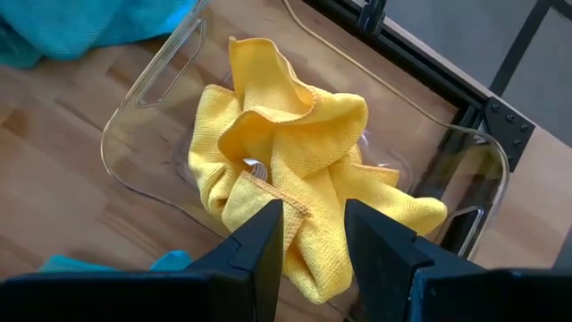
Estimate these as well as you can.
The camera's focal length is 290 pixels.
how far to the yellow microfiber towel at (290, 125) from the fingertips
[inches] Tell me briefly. 4.1 in away.
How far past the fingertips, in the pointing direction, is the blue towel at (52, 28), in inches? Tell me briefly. 6.8 in in the pointing direction.
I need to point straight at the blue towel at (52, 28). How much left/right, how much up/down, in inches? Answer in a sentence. It needs 8.4 in to the left and 3.0 in up.
